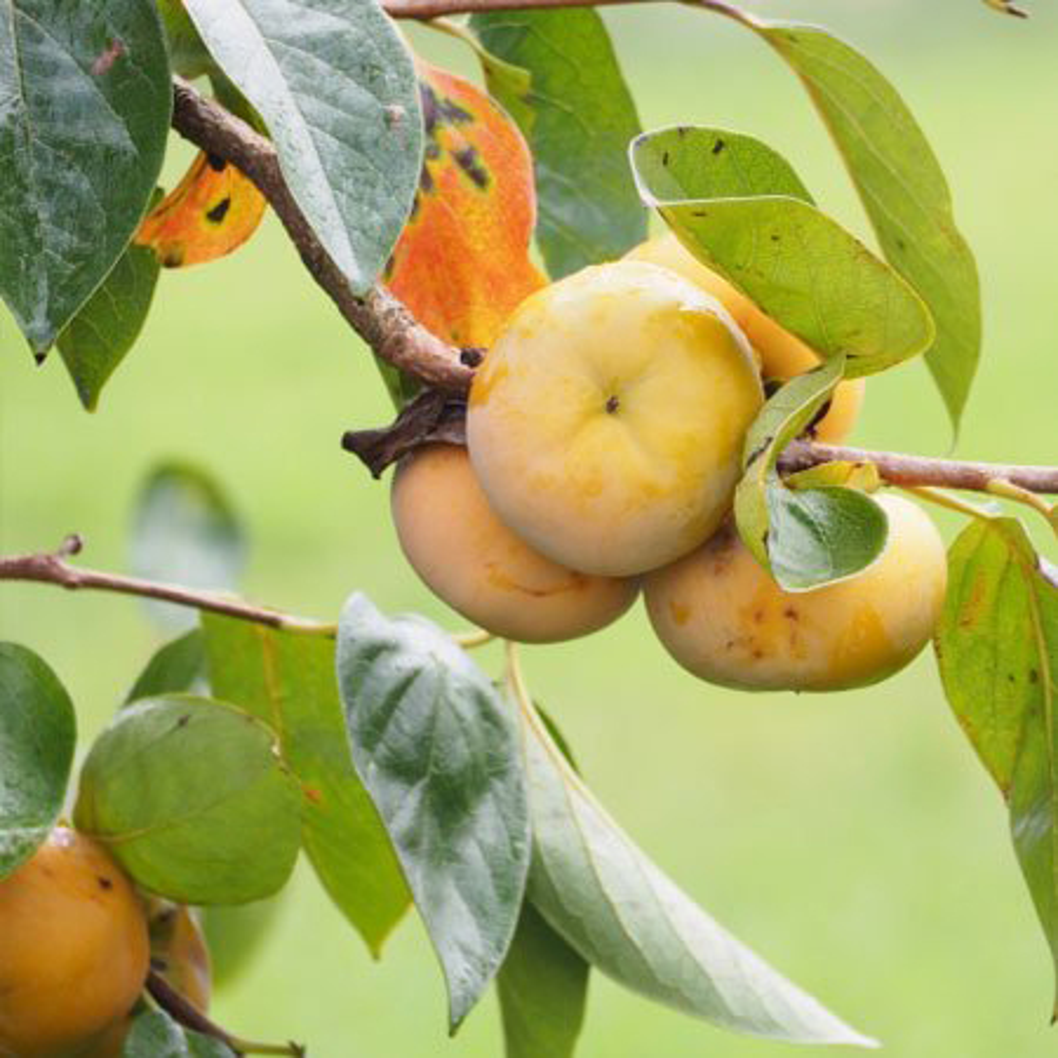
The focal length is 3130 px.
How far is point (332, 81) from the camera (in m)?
0.676
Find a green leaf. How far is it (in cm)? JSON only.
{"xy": [438, 784], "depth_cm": 74.0}
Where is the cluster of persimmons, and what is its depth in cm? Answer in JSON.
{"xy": [647, 485], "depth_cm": 66.6}
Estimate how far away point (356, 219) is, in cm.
65.2
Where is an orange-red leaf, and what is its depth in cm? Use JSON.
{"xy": [466, 217], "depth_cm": 81.9}
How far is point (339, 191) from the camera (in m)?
0.655
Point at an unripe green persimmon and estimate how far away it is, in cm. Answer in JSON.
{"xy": [614, 417], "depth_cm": 66.7}
